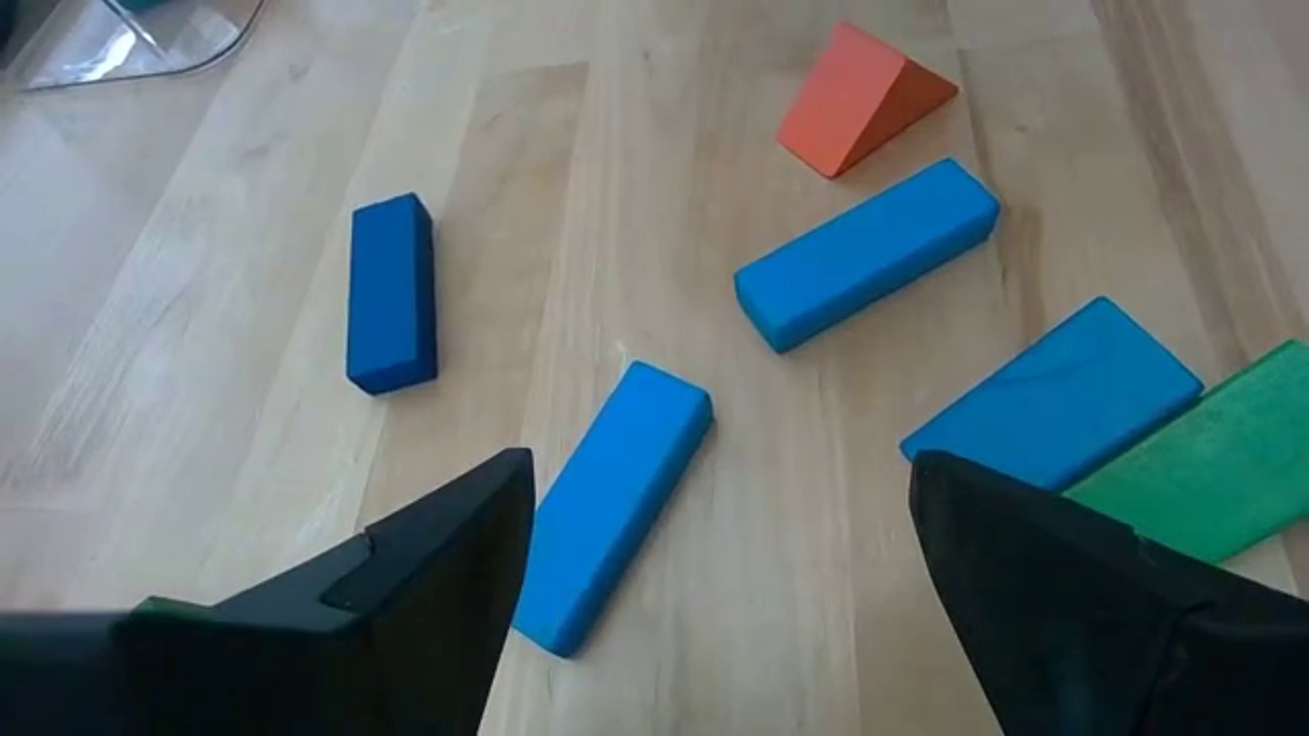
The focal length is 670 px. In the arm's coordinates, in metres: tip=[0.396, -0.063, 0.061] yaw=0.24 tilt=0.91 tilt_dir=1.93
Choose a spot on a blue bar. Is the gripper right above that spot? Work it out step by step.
Blue bar: at (606, 506)
Going straight down, the gripper lands at: (741, 587)
Error right in the image ≈ -0.033 m
Error up in the image ≈ 0.018 m
Image right, in the arm's axes = (cos(yaw), sin(yaw)) = (cos(0.24), sin(0.24)) = (0.971, 0.238)
Image up, in the arm's axes = (-sin(yaw), cos(yaw)) = (-0.238, 0.971)
Move = error right × image right + error up × image up = -0.033 × (0.971, 0.238) + 0.018 × (-0.238, 0.971) = (-0.036, 0.010) m
Target = tip + move = (0.396, -0.063) + (-0.036, 0.010) = (0.360, -0.053) m
Distance to move = √((-0.036)² + 0.010²) = 0.037 m
Lined up (within 0.02 m)? 0.037 ≥ 0.02, so no
